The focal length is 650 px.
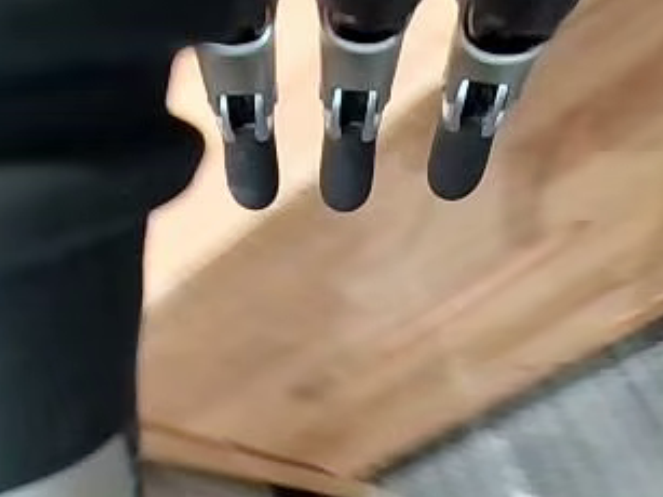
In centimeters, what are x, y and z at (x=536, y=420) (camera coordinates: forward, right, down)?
(73.2, 23.4, 19.6)

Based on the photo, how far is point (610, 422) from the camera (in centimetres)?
69.5

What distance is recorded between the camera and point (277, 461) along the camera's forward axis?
0.629 metres

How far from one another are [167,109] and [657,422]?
73.3 centimetres

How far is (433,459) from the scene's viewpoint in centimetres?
77.0

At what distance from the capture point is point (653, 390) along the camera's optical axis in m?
0.687

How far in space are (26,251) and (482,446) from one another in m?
0.758

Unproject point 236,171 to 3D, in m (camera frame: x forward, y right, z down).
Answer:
(0.178, -0.025, -0.020)

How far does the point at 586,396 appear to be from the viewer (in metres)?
0.717

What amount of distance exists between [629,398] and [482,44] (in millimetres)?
664

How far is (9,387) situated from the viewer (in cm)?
6.3

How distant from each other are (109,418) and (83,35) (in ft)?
0.145

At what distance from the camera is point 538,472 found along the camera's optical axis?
27.92 inches

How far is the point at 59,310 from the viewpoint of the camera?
2.48 inches

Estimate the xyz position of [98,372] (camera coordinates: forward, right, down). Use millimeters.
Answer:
(68, -25, 13)

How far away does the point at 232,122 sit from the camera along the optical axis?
0.161 metres
